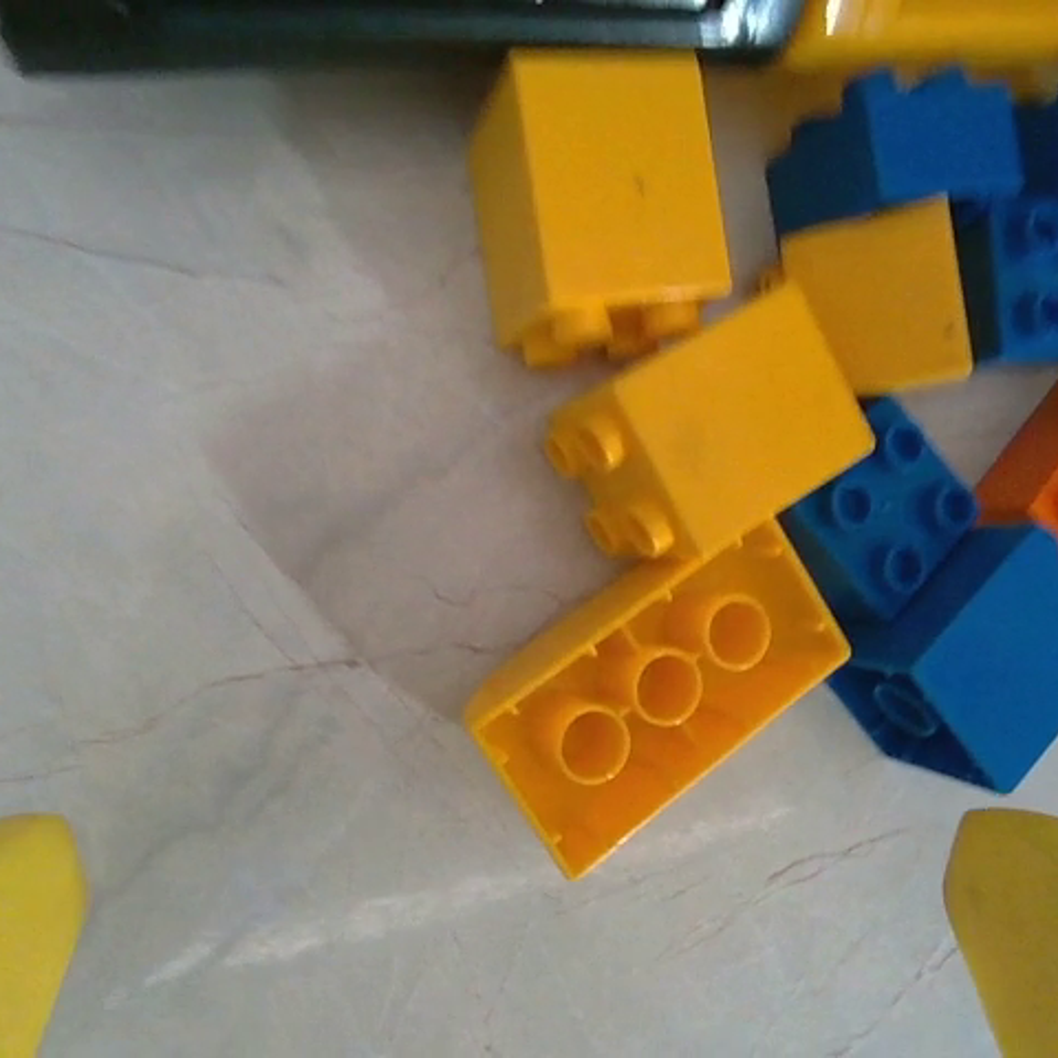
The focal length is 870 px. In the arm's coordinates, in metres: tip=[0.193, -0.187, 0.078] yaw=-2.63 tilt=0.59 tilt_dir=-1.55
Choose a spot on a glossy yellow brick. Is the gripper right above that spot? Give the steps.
Glossy yellow brick: pixel (660, 695)
Going straight down, the gripper lands at: (402, 751)
Offset right in the image ≈ 0.041 m
Offset up in the image ≈ 0.010 m
Image right, in the arm's axes = (cos(yaw), sin(yaw)) = (cos(-2.63), sin(-2.63)) = (-0.872, -0.490)
Image up, in the arm's axes = (-sin(yaw), cos(yaw)) = (0.490, -0.872)
Move = offset right × image right + offset up × image up = 0.041 × (-0.872, -0.490) + 0.010 × (0.490, -0.872) = (-0.031, -0.029) m
Target = tip + move = (0.193, -0.187) + (-0.031, -0.029) = (0.162, -0.216) m
Distance to move = √((-0.031)² + (-0.029)²) = 0.042 m
Lined up (within 0.02 m)? 0.042 ≥ 0.02, so no
